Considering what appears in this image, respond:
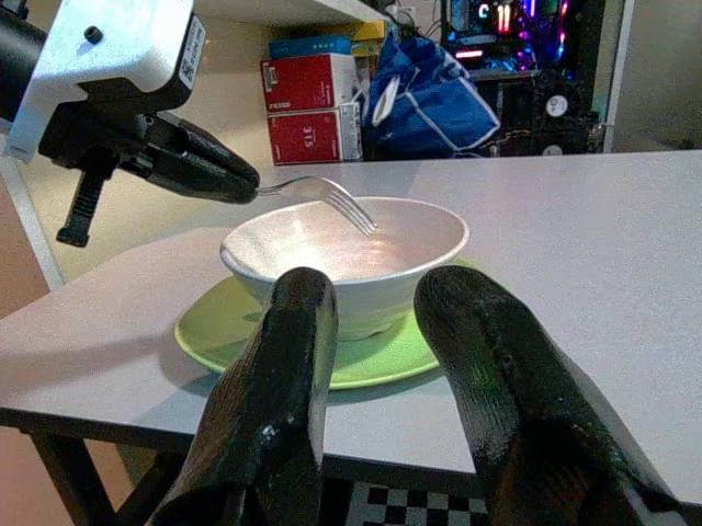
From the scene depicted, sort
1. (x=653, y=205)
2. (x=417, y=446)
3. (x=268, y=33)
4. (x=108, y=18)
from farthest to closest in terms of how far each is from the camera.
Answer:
1. (x=268, y=33)
2. (x=653, y=205)
3. (x=417, y=446)
4. (x=108, y=18)

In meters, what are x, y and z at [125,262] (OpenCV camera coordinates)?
(-0.243, 0.003, 0.481)

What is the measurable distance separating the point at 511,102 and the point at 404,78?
32.4 centimetres

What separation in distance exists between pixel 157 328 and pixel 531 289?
286 mm

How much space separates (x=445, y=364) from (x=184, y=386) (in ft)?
0.73

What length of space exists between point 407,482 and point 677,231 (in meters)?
0.37

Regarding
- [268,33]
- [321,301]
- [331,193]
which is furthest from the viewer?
[268,33]

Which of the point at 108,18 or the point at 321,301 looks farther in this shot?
the point at 108,18

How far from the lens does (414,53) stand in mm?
910

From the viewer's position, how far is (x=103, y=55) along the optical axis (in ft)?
0.47

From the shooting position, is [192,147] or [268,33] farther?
[268,33]

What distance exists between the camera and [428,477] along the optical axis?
0.652 feet

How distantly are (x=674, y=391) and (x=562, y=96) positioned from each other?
3.094 feet

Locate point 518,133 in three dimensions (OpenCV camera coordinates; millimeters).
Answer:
(395, -298, 1051)

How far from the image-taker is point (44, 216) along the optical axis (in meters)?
0.46

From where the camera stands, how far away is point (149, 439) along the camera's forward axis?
0.24m

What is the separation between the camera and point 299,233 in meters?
0.35

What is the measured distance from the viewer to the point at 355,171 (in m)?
0.80

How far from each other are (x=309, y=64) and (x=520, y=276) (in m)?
0.69

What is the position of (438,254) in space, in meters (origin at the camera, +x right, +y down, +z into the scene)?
(0.058, -0.003, 0.297)

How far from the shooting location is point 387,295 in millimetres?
238

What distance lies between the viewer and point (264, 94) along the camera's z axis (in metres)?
0.91

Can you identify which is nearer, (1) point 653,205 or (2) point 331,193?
(2) point 331,193
